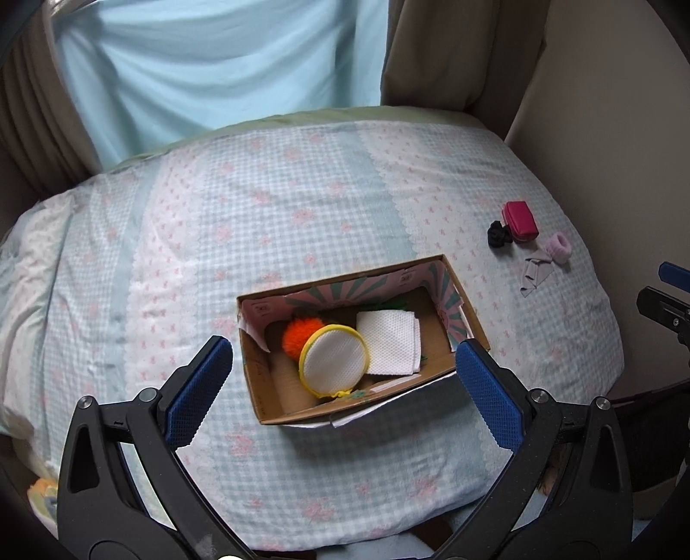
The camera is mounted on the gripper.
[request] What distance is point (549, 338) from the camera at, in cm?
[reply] 41.9 centimeters
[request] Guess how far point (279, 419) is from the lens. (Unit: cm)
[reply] 26.2 centimeters
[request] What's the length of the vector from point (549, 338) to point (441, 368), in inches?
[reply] 12.3 inches
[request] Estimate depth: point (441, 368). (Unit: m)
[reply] 0.324 meters
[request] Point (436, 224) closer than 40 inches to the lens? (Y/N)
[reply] Y
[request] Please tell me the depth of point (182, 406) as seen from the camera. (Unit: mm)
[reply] 68 millimeters
